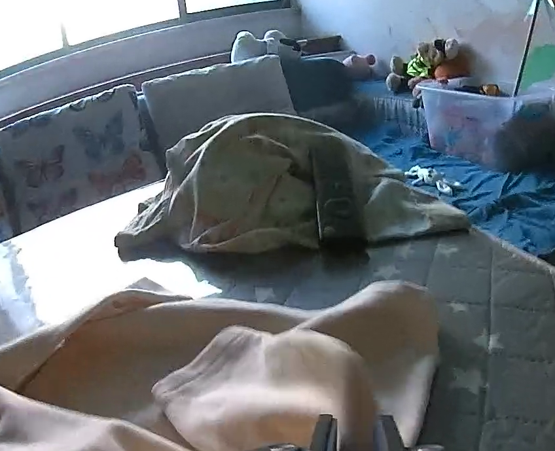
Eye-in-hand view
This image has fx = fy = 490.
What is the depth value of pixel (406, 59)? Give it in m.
2.117 meters
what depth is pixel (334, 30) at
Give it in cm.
260.2 centimeters
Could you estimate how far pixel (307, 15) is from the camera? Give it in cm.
282.3 centimeters
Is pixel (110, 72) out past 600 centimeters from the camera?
no
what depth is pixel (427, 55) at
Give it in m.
1.835 meters
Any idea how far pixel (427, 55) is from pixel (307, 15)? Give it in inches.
48.7 inches
